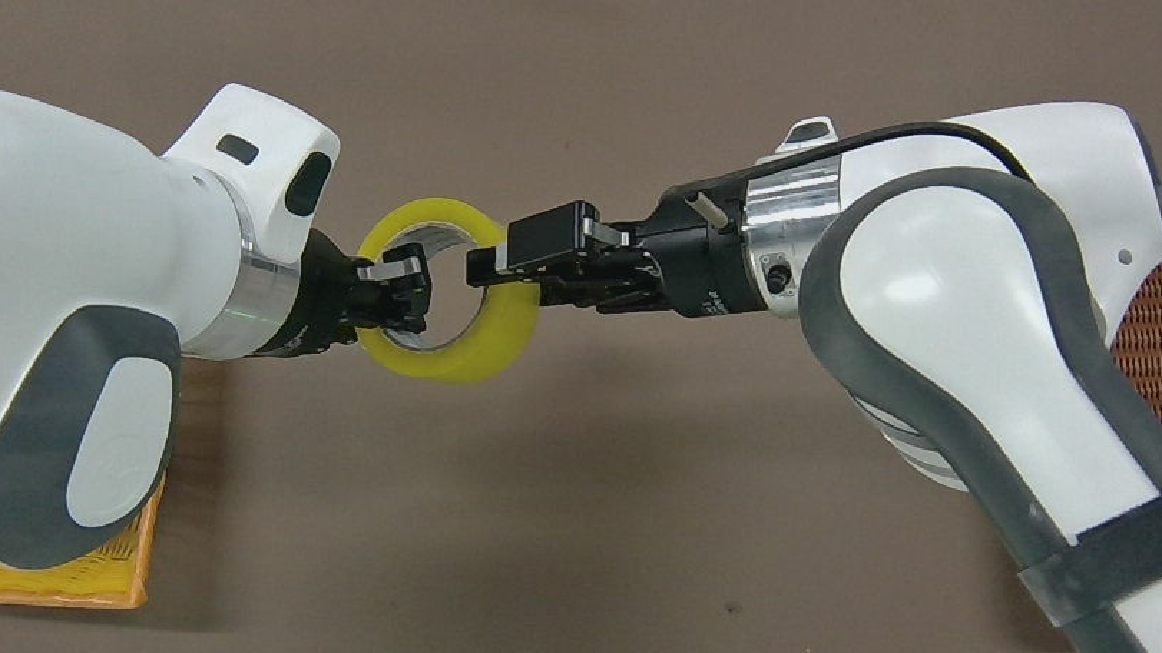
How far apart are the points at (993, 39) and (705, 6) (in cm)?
26.0
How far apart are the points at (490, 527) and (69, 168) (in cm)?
54.6
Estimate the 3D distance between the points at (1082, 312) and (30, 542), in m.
0.38
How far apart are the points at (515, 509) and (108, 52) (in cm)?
54.7
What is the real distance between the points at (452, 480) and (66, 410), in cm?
50.1
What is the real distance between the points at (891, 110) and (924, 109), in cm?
3.0
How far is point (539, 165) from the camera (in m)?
0.87
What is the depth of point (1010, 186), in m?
0.35
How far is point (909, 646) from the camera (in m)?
0.84
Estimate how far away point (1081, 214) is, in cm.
42.0
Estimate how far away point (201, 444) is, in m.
0.84
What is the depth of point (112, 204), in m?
0.36
